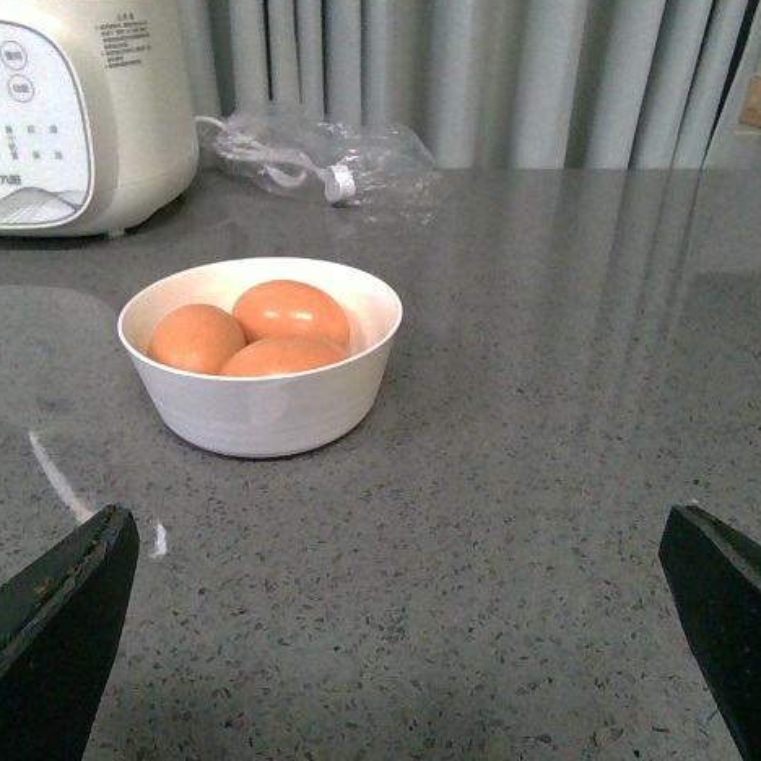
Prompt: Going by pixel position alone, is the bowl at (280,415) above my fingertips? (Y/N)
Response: Y.

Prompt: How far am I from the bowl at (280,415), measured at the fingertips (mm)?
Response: 139 millimeters.

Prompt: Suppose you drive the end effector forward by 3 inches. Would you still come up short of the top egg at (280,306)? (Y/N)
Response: Y

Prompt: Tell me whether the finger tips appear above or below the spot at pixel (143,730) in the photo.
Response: The finger tips appear above the spot at pixel (143,730) in the photo.

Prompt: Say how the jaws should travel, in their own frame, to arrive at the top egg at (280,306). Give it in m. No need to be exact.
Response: You'd move 0.03 meters left, 0.05 meters down and 0.19 meters forward.

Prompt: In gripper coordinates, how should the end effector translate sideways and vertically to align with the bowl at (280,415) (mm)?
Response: The in-plane displacement from the gripper axis to the bowl at (280,415) amounts to 28 millimeters left and 60 millimeters down.

